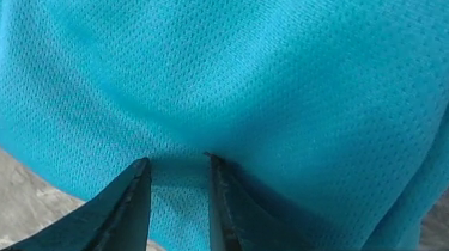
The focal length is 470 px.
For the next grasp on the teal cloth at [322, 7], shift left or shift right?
right
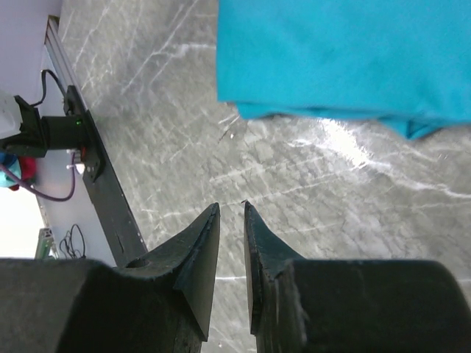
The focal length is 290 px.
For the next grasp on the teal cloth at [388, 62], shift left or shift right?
right
